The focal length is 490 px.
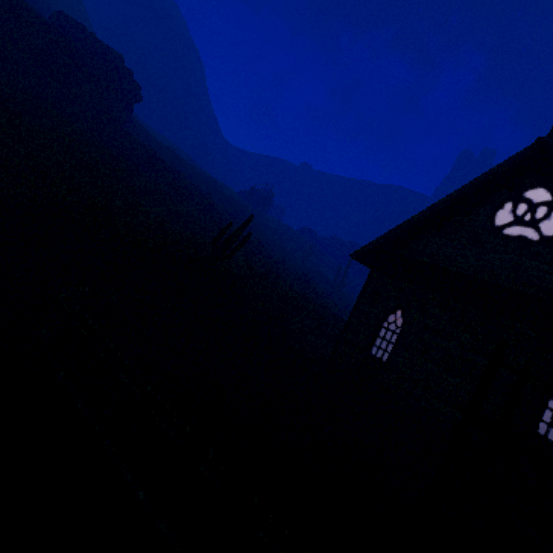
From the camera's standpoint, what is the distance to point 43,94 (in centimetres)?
3121

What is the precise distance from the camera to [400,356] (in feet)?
52.8

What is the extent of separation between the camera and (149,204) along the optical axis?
28.0 meters

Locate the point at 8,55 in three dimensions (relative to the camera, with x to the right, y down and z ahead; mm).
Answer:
(-16269, -13654, 29987)

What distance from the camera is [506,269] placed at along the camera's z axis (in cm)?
1428

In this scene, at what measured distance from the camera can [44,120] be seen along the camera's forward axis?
26611mm

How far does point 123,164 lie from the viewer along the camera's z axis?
29.6 meters

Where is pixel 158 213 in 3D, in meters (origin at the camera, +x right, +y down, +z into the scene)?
(-6.47, -3.65, 27.53)

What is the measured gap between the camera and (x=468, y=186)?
1533cm

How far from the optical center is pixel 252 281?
24.1 m

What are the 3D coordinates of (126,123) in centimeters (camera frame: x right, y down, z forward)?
(-1422, -1491, 4697)

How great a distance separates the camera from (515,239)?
14325mm
